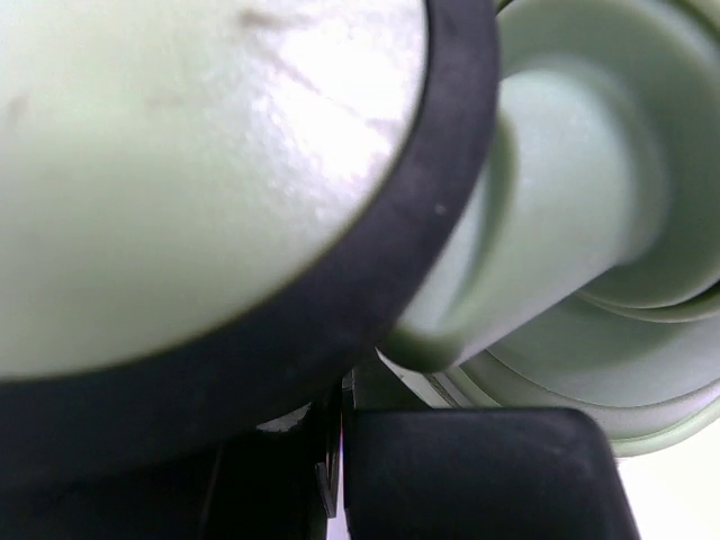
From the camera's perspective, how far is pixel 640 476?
0.717ft

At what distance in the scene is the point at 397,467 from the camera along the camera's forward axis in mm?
31

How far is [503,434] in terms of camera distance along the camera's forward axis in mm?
33

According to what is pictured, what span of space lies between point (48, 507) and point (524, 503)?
0.107 ft

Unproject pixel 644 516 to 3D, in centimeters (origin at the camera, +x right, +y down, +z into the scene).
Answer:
(13.4, 11.5, 20.8)

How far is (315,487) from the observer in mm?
64

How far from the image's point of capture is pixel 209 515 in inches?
1.26

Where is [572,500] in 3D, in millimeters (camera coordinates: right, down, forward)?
(14, 15, 30)

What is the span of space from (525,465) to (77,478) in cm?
3.2

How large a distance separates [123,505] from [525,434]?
0.095 ft

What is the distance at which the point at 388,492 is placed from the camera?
0.100 feet

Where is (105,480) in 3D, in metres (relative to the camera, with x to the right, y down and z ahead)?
(-0.018, 0.014, 0.030)

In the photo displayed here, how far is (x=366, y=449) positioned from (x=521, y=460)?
1.1 cm

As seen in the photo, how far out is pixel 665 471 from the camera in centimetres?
21.9

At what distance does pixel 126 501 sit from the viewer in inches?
1.19

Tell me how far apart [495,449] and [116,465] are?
2.7 cm

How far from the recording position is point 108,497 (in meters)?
0.031
